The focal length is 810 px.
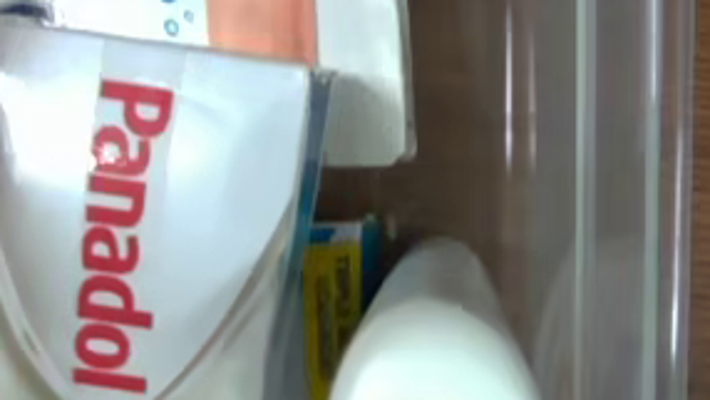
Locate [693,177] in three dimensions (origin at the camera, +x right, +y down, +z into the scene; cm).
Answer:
(8.2, -0.5, 18.7)

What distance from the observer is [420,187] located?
19.3cm

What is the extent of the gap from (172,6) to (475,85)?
0.251 ft

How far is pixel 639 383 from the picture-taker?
19.0cm

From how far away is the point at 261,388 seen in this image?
129mm

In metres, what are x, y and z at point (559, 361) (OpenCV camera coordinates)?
(0.050, 0.039, 0.191)

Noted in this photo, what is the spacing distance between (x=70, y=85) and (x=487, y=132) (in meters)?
0.097

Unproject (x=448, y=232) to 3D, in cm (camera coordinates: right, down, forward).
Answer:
(2.3, 0.8, 19.3)

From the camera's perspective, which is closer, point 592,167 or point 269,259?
point 269,259

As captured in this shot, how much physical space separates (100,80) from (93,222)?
0.071 feet

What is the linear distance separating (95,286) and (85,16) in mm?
48

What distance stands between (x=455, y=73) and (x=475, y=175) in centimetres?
2.5

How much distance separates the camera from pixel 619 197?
188mm

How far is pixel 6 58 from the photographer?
5.28 inches

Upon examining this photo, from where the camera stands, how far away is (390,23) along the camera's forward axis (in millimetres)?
144

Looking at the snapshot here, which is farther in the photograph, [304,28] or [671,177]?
[671,177]

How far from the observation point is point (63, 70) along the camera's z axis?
5.17 inches

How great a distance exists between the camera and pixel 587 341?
0.190m

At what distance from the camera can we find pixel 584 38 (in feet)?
0.616

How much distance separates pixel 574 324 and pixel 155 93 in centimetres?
11.4
